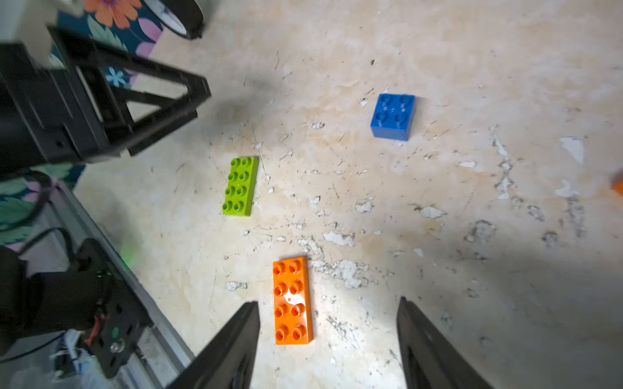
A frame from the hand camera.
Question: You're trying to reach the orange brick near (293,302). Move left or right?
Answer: left

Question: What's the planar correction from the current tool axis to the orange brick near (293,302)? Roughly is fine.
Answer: 0.02 metres left, then 0.08 metres down

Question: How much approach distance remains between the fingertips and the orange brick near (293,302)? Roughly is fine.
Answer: 0.07 metres

